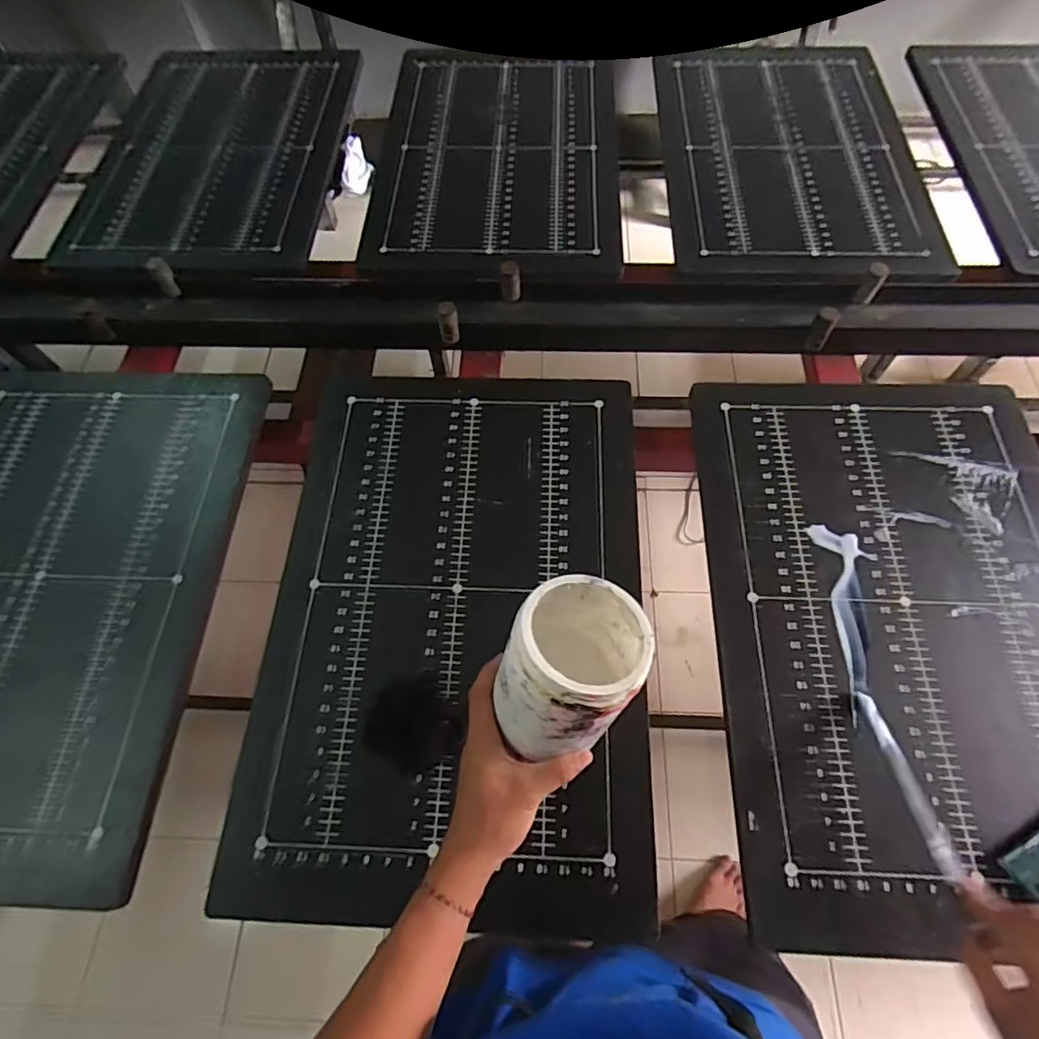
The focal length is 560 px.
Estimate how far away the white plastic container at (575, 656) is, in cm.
45.0
